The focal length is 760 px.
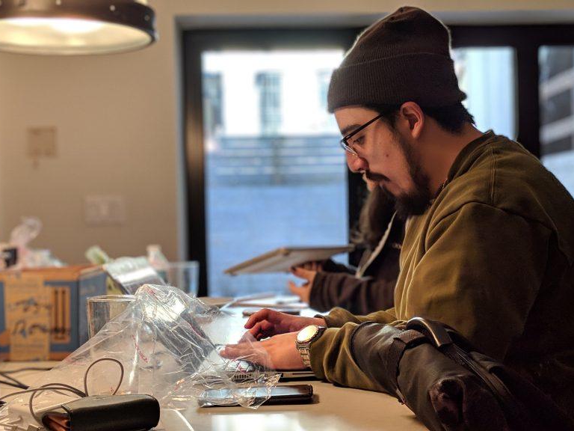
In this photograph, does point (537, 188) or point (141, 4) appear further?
point (141, 4)

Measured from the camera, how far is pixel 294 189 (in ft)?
12.1

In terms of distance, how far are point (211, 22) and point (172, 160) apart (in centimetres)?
66

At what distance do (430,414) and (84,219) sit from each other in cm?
275

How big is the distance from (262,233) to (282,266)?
1313mm

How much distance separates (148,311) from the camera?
3.49ft

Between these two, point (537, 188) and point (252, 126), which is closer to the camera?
point (537, 188)

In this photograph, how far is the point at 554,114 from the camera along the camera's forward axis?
18.9 feet

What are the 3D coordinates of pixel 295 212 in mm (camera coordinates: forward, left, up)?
(3694, -42, 13)

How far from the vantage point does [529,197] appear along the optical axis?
3.33ft

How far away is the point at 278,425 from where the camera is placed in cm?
93

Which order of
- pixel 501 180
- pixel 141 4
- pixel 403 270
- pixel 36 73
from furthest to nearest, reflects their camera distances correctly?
pixel 36 73 → pixel 141 4 → pixel 403 270 → pixel 501 180

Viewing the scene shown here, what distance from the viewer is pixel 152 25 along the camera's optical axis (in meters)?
1.84

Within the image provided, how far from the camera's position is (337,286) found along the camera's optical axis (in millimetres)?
2211

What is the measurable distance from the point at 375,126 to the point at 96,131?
223 centimetres

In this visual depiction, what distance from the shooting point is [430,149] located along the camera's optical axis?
4.09 ft

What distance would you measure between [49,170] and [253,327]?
2.22m

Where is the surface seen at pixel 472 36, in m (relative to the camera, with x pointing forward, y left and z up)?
(3.48, -0.86, 0.83)

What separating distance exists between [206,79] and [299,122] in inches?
19.0

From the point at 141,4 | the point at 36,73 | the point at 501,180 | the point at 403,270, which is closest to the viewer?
the point at 501,180

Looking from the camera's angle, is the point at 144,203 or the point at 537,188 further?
the point at 144,203

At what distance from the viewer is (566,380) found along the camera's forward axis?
1042mm

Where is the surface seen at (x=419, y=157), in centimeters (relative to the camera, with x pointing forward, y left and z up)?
(126, -22, 10)
